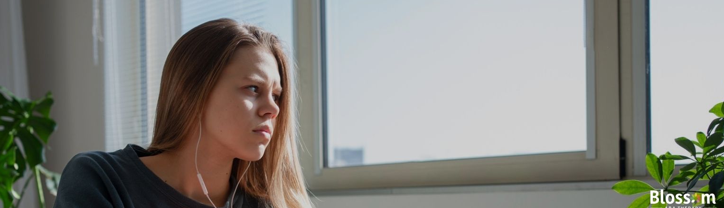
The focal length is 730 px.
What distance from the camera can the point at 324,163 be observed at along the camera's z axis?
2456 millimetres

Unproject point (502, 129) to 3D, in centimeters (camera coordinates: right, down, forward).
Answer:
(37, 7, 198)

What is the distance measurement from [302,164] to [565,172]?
3.13ft

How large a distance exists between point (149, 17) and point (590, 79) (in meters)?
1.82

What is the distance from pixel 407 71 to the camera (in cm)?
222

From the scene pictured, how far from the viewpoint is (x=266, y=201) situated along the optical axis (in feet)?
4.49

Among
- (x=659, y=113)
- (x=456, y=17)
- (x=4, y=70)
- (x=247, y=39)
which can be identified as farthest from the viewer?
(x=4, y=70)

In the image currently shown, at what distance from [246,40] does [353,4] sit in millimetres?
1196

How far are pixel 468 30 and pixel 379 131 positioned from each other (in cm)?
47

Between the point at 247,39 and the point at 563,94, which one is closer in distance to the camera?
the point at 247,39

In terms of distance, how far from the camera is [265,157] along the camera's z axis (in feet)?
4.52

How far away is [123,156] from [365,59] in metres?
1.21

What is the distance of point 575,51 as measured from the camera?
71.9 inches

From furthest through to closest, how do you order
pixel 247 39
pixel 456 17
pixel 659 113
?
1. pixel 456 17
2. pixel 659 113
3. pixel 247 39

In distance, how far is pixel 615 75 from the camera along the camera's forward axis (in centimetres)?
174

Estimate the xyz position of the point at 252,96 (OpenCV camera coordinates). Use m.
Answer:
(-0.18, -0.01, 1.21)

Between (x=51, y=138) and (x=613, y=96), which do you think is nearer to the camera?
(x=613, y=96)

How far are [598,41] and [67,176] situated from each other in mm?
1231

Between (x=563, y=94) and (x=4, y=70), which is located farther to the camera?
(x=4, y=70)

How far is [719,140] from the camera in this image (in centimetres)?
104

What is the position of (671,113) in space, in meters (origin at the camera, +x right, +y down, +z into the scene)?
(0.70, 0.02, 1.69)

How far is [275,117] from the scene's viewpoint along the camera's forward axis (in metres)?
1.31

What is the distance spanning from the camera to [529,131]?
6.29 ft
